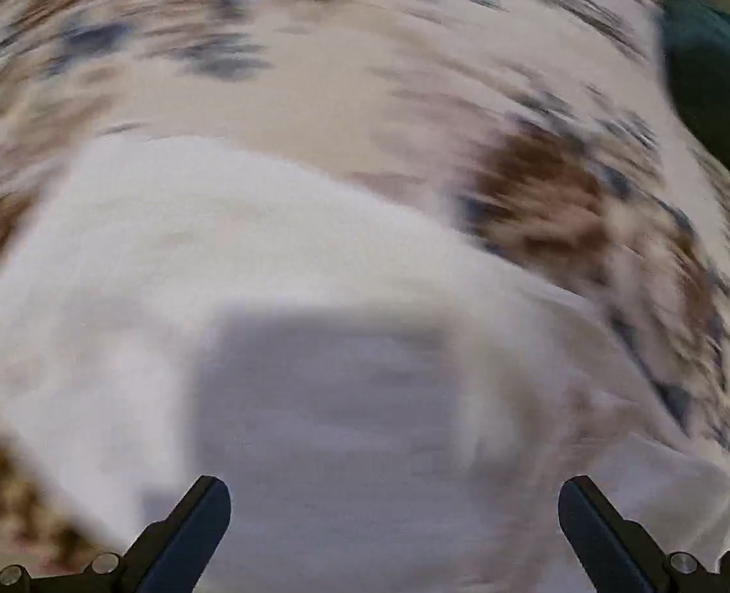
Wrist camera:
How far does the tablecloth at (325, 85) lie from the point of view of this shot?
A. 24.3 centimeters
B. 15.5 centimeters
A
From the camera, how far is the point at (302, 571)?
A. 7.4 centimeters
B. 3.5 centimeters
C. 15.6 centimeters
C
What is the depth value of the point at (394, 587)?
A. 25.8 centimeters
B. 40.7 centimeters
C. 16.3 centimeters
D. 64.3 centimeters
C
